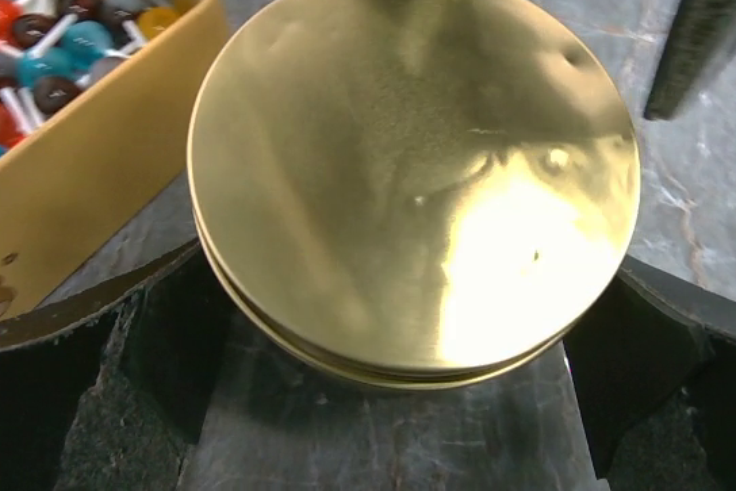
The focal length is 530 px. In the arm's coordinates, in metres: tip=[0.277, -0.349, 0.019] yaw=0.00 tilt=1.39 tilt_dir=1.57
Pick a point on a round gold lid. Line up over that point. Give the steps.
Round gold lid: pixel (416, 162)
Spot straight below the gripper: (393, 234)
Offset right in the image: about 0.003 m
Offset up in the image: about -0.012 m (measured in the arm's xy plane; from this camera angle, the point appears above the landing spot)
Image right, in the arm's axes = (cos(yaw), sin(yaw)) = (cos(0.00), sin(0.00)) = (1.000, 0.000)
Image up, in the arm's axes = (-sin(yaw), cos(yaw)) = (0.000, 1.000)
Move = offset right * image right + offset up * image up = 0.003 * (1.000, 0.000) + (-0.012) * (0.000, 1.000) = (0.003, -0.012) m
Target = tip + move = (0.277, -0.349) + (0.003, -0.012) = (0.280, -0.361) m
Distance to move = sqrt(0.003^2 + (-0.012)^2) = 0.012 m
Lined up before the move (within 0.02 m)? 0.012 < 0.02, so yes
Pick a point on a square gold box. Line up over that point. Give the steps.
Square gold box: pixel (68, 187)
Spot straight below the gripper: (393, 234)
Offset right in the image: about -0.079 m
Offset up in the image: about 0.001 m
Image right, in the arm's axes = (cos(yaw), sin(yaw)) = (cos(0.00), sin(0.00)) = (1.000, 0.000)
Image up, in the arm's axes = (-sin(yaw), cos(yaw)) = (0.000, 1.000)
Move = offset right * image right + offset up * image up = -0.079 * (1.000, 0.000) + 0.001 * (0.000, 1.000) = (-0.079, 0.001) m
Target = tip + move = (0.277, -0.349) + (-0.079, 0.001) = (0.198, -0.348) m
Distance to move = sqrt((-0.079)^2 + 0.001^2) = 0.079 m
Lined up before the move (within 0.02 m)? 0.079 >= 0.02, so no
